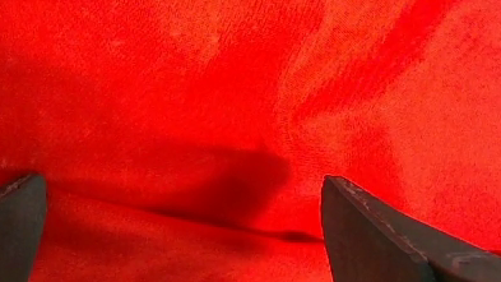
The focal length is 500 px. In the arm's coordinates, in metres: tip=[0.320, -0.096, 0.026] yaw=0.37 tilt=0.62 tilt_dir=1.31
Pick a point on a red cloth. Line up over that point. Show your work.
Red cloth: at (185, 19)
Spot straight below the gripper: (162, 165)
Error right in the picture ~ 0.006 m
Error up in the picture ~ 0.048 m
Picture right, in the arm's axes = (cos(yaw), sin(yaw)) = (cos(0.37), sin(0.37)) = (0.932, 0.362)
Picture up, in the arm's axes = (-sin(yaw), cos(yaw)) = (-0.362, 0.932)
Move = error right * picture right + error up * picture up = 0.006 * (0.932, 0.362) + 0.048 * (-0.362, 0.932) = (-0.012, 0.047) m
Goal = tip + move = (0.320, -0.096) + (-0.012, 0.047) = (0.308, -0.049) m
Length of the move = sqrt((-0.012)**2 + 0.047**2) = 0.049 m
Lined up before moving (within 0.02 m)? 0.049 >= 0.02, so no
